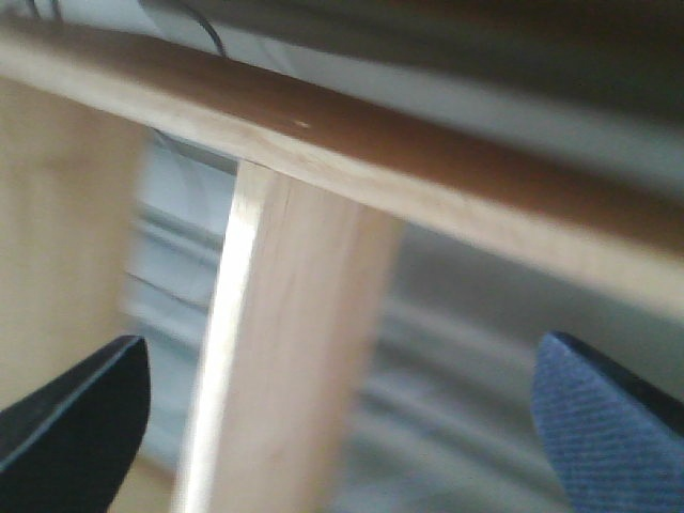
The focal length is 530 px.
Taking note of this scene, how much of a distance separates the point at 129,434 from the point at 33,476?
0.033 m

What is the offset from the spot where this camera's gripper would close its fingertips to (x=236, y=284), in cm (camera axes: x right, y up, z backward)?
(-5.3, 0.7, -14.7)

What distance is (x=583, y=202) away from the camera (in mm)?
230

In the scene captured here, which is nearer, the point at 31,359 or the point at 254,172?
the point at 254,172

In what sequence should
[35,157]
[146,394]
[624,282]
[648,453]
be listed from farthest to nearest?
[35,157] → [624,282] → [146,394] → [648,453]

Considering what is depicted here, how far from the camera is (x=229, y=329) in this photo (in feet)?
0.909

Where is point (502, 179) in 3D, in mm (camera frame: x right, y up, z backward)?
(74, 28, -240)

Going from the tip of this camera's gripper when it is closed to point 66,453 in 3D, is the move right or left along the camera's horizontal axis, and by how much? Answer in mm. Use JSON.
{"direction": "left", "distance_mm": 45}

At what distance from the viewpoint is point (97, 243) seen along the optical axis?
64.4 centimetres

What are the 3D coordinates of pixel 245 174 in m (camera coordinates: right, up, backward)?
(-0.045, 0.030, -0.245)

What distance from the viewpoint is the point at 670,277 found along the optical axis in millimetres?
176

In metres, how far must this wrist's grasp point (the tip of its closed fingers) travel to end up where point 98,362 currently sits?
0.051

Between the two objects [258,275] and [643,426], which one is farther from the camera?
[258,275]

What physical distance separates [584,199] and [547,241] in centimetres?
6.4

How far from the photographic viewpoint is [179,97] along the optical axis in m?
0.244

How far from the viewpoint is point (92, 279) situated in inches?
25.64

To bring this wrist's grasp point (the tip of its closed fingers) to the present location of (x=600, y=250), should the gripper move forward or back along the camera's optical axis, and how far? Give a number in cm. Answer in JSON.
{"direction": "forward", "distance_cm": 6.4}

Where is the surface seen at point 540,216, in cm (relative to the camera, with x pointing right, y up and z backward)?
(7.3, 0.8, -19.2)

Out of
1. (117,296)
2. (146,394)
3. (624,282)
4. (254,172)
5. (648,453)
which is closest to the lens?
(648,453)

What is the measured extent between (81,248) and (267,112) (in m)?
0.456

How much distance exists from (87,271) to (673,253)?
2.043 ft

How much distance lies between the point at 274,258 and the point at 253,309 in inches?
1.19

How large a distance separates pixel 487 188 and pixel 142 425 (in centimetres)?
15.4

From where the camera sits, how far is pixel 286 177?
0.248 meters

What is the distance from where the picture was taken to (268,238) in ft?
0.877

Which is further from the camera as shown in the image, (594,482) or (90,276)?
(90,276)

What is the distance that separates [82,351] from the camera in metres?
0.684
